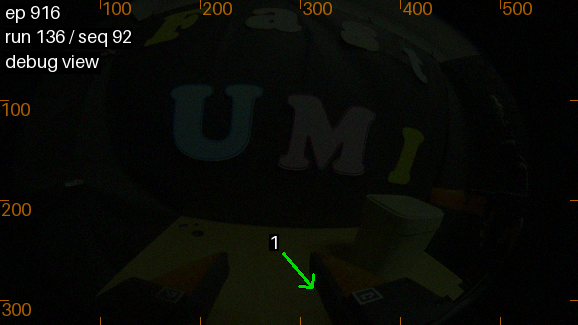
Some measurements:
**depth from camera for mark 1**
about 0.368 metres

